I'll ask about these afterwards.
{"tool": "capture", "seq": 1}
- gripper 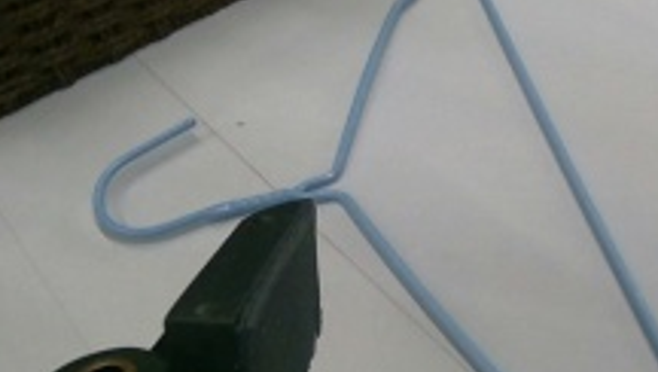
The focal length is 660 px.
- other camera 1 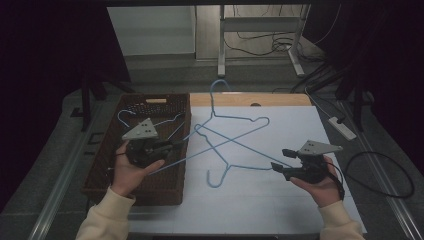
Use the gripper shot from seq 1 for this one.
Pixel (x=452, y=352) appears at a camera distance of 22 cm.
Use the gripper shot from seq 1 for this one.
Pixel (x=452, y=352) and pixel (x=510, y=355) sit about 2 cm from each other.
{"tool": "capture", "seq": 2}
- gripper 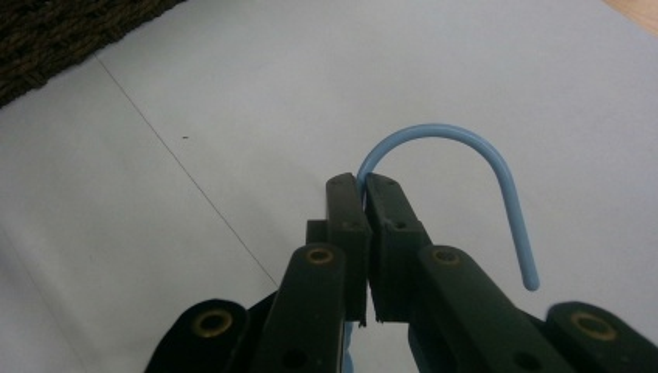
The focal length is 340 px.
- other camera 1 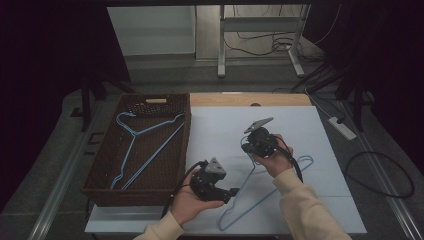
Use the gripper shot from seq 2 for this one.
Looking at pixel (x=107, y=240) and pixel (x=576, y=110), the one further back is pixel (x=576, y=110).
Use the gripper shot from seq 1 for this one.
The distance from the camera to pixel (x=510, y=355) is 22 cm.
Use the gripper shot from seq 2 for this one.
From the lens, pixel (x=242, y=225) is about 18 cm away.
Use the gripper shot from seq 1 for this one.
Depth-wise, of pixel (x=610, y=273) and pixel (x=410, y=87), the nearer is pixel (x=610, y=273).
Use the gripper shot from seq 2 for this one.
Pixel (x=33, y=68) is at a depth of 19 cm.
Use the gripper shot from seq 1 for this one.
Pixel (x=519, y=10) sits 35 cm from the camera.
